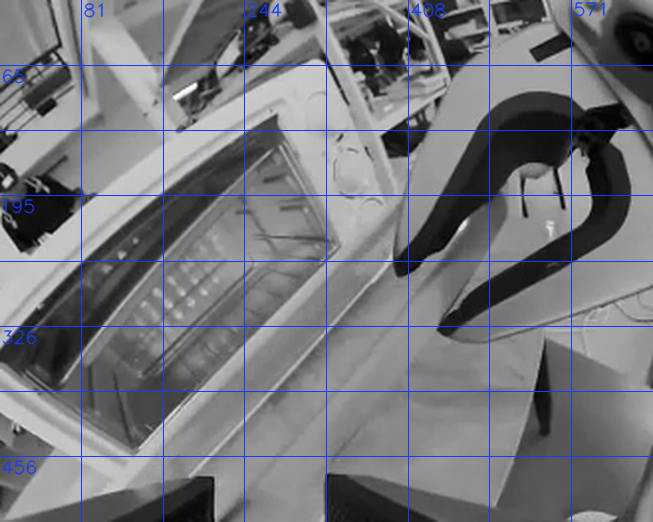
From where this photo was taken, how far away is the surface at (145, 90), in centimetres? 221.4cm
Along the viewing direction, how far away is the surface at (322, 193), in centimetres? 32.2cm
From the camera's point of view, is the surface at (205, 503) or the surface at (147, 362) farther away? The surface at (147, 362)
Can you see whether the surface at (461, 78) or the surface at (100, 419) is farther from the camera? The surface at (100, 419)
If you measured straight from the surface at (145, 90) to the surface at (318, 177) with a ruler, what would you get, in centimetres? 279.8cm
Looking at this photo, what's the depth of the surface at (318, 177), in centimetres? 31.5cm
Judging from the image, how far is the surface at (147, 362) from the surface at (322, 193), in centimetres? 38.5cm
